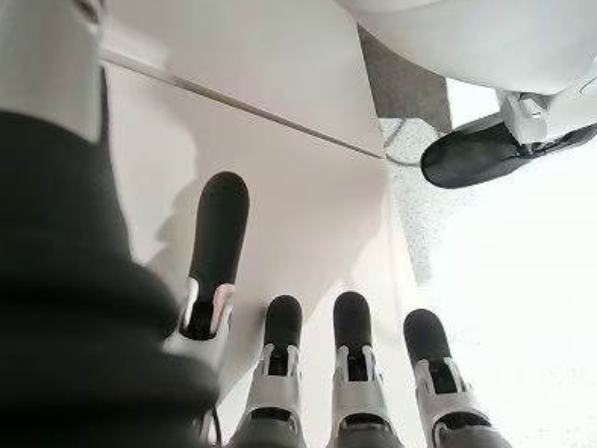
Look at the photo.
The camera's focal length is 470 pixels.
[request] Let me know the depth of the surface at (562, 158). In centimetres, please. Tell me briefly.
[reply] In this image, the depth of the surface at (562, 158) is roughly 53.0 centimeters.
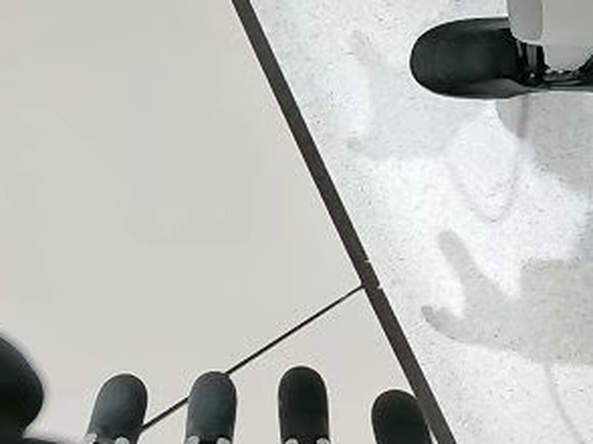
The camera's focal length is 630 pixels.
[request] Let me know the depth of the surface at (408, 15). In centimetres, please. Tell me briefly.
[reply] In this image, the depth of the surface at (408, 15) is roughly 61.5 centimeters.
